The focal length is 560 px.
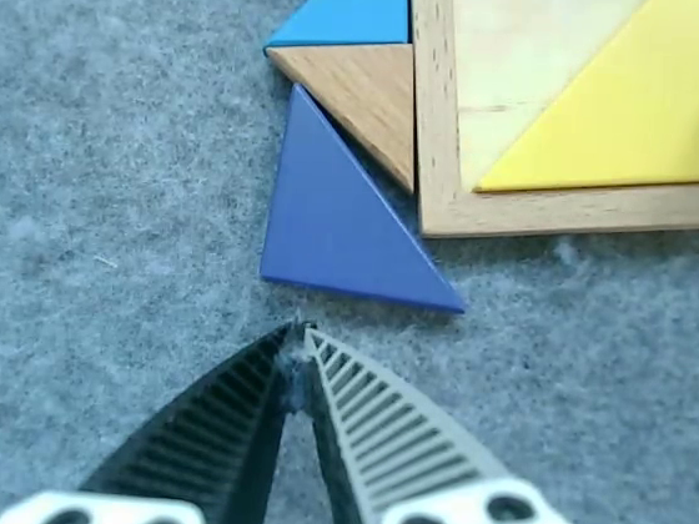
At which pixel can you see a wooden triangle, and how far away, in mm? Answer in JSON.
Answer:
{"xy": [363, 92], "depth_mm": 126}

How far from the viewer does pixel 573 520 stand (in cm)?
12.5

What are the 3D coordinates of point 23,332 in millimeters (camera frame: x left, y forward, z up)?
(78, 134, -17)

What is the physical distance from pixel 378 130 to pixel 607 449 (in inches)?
3.39

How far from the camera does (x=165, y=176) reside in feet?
0.446

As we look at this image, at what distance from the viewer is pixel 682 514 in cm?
12.4

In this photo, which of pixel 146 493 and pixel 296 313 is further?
pixel 296 313

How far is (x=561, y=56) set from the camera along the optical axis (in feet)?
0.431

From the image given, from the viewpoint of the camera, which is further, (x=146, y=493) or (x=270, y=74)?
(x=270, y=74)

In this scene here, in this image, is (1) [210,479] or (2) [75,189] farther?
(2) [75,189]

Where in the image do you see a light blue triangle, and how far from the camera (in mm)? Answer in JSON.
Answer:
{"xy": [351, 5], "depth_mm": 128}

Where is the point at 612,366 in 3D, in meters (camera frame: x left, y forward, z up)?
(-0.058, 0.128, -0.023)

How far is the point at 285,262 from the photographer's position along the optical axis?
0.407ft

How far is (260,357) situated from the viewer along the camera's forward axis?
113 millimetres

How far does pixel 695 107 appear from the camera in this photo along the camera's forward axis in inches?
4.77

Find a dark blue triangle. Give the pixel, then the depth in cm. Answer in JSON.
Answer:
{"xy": [338, 221], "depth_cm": 12.4}

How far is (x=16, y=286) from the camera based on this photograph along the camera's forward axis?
13.5 cm

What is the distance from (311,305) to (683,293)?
0.083 metres

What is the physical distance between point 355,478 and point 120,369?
76 millimetres

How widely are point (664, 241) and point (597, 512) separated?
62 mm
